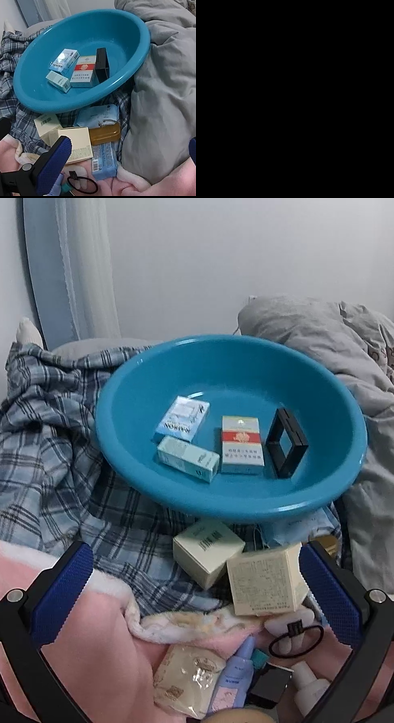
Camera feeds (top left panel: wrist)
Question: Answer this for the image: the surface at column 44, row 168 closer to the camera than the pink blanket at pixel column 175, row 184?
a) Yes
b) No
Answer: a

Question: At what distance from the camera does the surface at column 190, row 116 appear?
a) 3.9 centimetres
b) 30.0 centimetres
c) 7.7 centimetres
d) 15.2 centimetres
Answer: d

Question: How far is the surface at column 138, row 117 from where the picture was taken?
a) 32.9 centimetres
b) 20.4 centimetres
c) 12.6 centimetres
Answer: b

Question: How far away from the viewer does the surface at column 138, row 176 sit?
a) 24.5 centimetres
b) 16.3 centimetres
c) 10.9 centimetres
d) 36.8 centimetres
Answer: b

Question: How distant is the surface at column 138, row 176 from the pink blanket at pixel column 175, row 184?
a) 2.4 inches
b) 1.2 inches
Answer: a

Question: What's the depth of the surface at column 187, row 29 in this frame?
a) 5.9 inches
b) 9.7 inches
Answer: b

